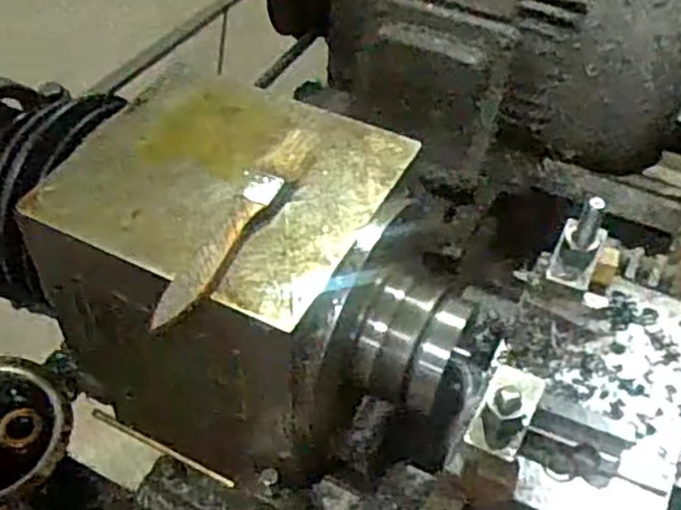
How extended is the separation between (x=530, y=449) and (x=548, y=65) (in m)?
0.332

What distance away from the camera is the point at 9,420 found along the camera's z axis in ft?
2.069

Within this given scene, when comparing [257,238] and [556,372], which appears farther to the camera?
[556,372]

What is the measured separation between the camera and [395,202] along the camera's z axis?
43.4cm

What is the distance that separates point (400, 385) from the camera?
0.432 m

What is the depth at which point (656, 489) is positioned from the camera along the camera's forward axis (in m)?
0.426

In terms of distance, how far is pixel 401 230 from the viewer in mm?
436

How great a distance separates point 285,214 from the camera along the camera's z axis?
0.419 meters

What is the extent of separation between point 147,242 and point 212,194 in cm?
4.9

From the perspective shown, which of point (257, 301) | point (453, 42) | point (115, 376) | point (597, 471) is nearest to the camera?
point (257, 301)

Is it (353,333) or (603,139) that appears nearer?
(353,333)

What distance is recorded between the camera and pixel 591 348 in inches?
19.17

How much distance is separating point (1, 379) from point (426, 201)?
1.295 feet

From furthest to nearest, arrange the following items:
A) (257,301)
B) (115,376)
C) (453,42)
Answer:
(453,42)
(115,376)
(257,301)

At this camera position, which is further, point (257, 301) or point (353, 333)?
point (353, 333)

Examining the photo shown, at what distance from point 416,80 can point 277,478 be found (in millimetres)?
330

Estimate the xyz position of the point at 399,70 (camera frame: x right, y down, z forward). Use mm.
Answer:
(46, -146, 637)

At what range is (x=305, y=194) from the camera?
16.93 inches

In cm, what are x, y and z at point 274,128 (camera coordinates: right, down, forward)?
(-3.9, -7.4, 46.7)

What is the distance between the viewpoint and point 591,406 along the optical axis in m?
0.458

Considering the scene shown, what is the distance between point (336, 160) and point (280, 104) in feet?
0.191

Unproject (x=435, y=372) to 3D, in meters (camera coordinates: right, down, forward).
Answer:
(0.051, 0.064, 0.428)

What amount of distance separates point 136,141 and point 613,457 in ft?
1.036
